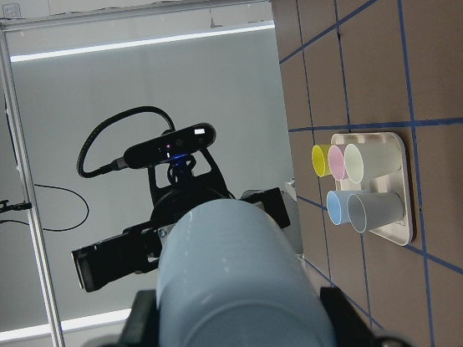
Vertical direction of the yellow cup at pixel (320,150) from the IKEA cup at pixel (372,211) in the frame: up
Along the image's vertical axis, the pink cup at pixel (335,156) is displaced from the IKEA cup at pixel (372,211) in this direction: up.
to get centred horizontally in the frame, the IKEA cup at pixel (372,211) needs to go left.
to get centred horizontally in the frame, the pink cup at pixel (335,156) needs to go left.
